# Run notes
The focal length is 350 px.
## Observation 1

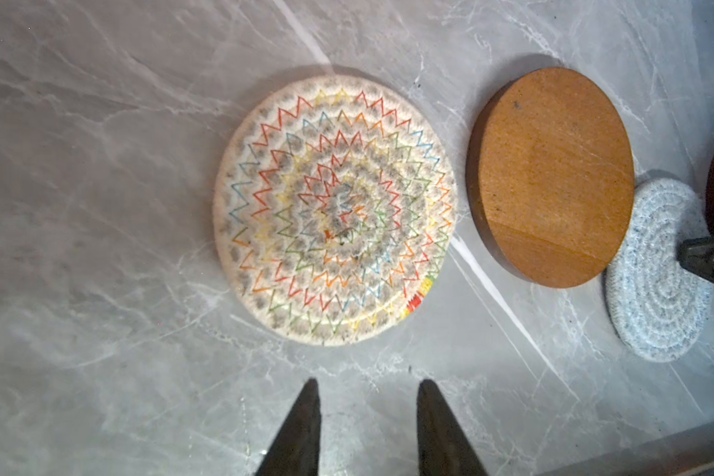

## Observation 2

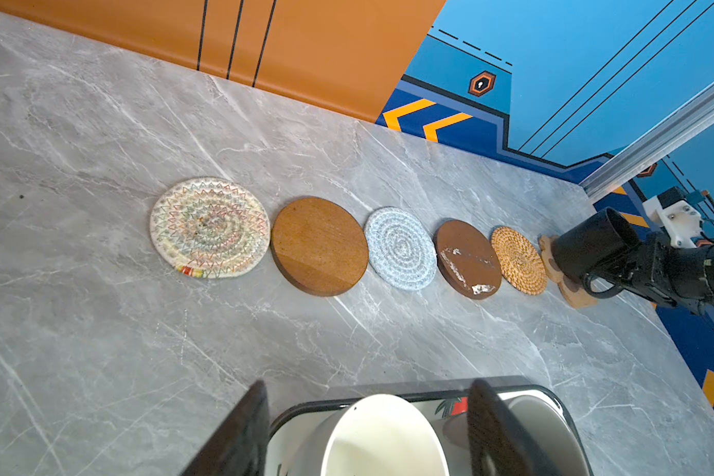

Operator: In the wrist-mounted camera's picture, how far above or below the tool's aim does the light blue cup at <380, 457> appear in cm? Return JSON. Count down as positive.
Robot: {"down_cm": 18.6}
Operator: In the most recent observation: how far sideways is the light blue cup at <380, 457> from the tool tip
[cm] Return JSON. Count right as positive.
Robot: {"right_cm": 1.0}
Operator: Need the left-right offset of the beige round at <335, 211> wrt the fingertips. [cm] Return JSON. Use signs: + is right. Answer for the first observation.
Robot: {"right_cm": -1.3}
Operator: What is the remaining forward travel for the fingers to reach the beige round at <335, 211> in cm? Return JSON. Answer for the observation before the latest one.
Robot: {"value_cm": 6.6}
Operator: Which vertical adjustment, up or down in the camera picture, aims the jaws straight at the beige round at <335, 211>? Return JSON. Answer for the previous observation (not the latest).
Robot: {"value": "up"}
